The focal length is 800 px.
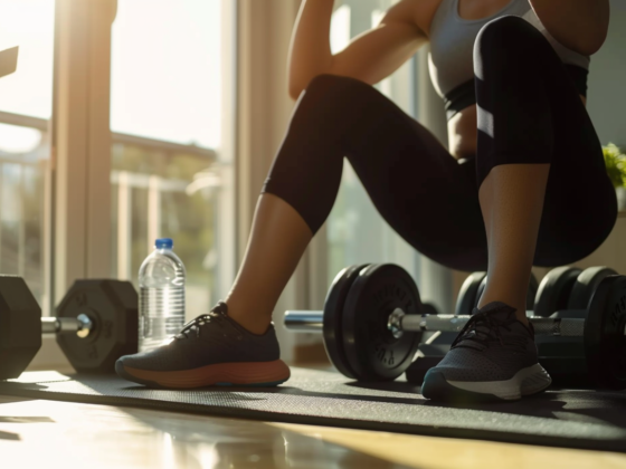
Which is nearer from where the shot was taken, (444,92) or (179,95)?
(444,92)

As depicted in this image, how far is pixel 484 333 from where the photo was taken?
102 centimetres

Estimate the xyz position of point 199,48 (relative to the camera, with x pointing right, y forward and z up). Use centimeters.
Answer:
(-43, 300, 70)

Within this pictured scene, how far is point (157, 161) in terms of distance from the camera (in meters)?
3.43

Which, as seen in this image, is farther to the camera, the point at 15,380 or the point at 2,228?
the point at 2,228

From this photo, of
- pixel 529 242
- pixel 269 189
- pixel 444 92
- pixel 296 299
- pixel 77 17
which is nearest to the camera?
pixel 529 242

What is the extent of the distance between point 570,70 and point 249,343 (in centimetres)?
67

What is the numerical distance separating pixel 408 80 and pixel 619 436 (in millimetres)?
2813

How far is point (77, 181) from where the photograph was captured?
7.54ft

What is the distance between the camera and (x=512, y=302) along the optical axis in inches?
41.1

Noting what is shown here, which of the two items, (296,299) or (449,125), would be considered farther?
(296,299)

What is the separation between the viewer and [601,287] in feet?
3.80

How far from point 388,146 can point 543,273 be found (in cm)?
140

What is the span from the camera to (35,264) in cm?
260

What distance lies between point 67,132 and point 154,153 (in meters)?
1.10

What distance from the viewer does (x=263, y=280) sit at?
1245 mm

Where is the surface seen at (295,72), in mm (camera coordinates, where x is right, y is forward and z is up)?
(-33, 1511, 306)

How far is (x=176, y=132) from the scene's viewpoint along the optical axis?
312cm

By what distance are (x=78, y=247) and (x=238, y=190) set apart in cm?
74

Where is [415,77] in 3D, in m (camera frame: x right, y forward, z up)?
(0.43, 3.45, 0.67)

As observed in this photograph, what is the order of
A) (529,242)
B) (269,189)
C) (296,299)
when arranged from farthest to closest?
(296,299) > (269,189) > (529,242)

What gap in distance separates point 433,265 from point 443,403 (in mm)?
2310

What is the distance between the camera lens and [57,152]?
2287 mm
